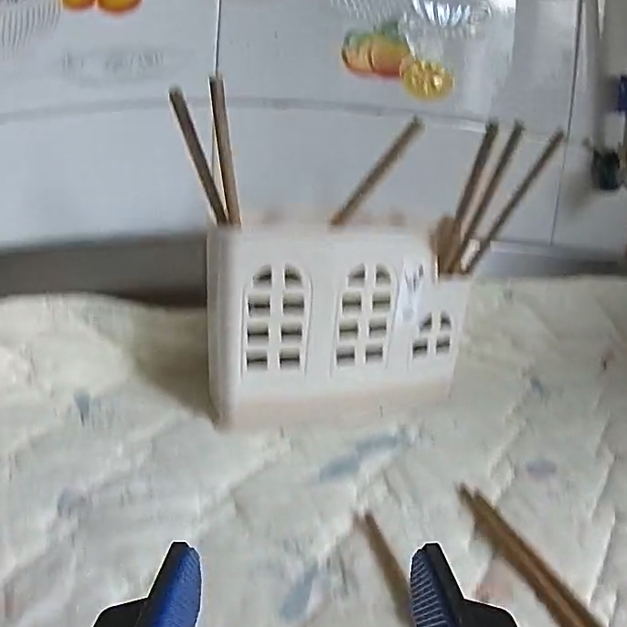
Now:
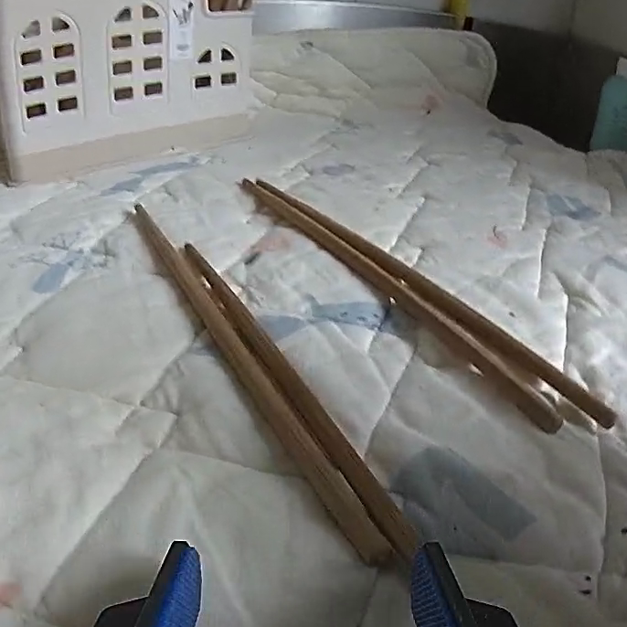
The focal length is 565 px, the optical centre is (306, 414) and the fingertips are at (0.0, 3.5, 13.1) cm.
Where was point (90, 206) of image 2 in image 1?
[316, 495]
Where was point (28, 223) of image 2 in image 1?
[254, 504]
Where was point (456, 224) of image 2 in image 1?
out of view
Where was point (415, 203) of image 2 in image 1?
[608, 526]
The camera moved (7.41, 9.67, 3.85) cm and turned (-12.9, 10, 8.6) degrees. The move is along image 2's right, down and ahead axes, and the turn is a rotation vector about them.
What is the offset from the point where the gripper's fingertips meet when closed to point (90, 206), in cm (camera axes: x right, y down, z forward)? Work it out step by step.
In image 1: (316, 495)
Lens distortion: too large to triangulate
Depth ~ 30.0 cm
Right of the camera ~ -12.8 cm
Down from the camera ~ -12.3 cm
Offset = (right, down, depth) - fingertips = (-12.8, -12.3, 30.0) - (0.0, 3.5, 13.1) = (-12.8, -15.8, 16.9) cm
Between the fingers? no
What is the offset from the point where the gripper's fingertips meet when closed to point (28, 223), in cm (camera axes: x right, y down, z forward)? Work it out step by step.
In image 1: (254, 504)
Lens distortion: too large to triangulate
Depth ~ 28.4 cm
Right of the camera ~ -16.0 cm
Down from the camera ~ -11.0 cm
Offset = (right, down, depth) - fingertips = (-16.0, -11.0, 28.4) - (0.0, 3.5, 13.1) = (-16.0, -14.5, 15.3) cm
Between the fingers? no
